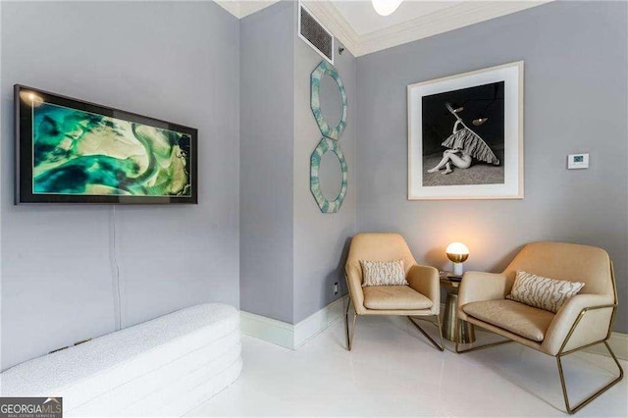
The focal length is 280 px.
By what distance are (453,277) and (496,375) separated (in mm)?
764

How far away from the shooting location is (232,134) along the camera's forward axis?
251 cm

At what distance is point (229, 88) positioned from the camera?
247cm

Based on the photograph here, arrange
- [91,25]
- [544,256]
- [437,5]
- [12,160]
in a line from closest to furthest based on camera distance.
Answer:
[12,160], [91,25], [544,256], [437,5]

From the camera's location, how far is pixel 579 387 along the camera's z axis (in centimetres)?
178

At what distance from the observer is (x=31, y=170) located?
4.33ft

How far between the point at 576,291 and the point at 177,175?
289 cm

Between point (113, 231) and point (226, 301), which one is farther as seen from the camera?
point (226, 301)

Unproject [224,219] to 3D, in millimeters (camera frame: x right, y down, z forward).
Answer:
(-792, 91, 2439)

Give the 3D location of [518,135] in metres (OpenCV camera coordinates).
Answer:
(1.78, -0.64, 2.41)

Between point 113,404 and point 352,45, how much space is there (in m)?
3.57

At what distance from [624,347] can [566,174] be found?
4.46 ft

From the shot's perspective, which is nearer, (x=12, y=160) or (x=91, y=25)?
(x=12, y=160)

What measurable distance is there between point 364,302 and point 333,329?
2.05 feet

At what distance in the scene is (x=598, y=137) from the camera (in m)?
2.13

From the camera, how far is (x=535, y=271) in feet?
7.18

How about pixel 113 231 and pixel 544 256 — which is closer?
pixel 113 231

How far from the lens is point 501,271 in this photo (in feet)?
8.23

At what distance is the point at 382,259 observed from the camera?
2.75 meters

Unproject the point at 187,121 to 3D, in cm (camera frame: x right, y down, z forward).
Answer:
(-97, -68, 213)

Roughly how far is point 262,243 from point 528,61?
110 inches

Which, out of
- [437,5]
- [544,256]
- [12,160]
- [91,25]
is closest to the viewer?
[12,160]

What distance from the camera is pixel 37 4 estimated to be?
54.8 inches
